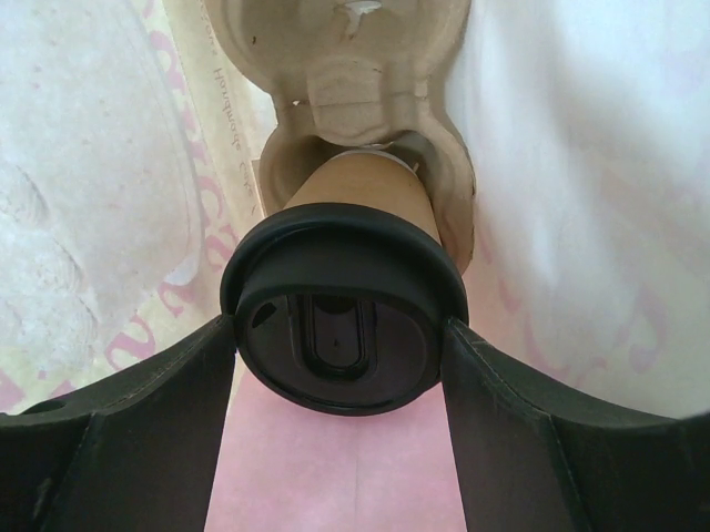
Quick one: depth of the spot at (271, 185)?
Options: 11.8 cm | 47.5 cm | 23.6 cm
23.6 cm
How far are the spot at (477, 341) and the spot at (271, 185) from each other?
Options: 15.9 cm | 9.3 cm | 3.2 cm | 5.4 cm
15.9 cm
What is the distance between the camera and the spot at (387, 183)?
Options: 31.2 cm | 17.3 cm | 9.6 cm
17.3 cm
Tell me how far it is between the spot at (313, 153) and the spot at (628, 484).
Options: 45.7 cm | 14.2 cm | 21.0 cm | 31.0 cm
21.0 cm
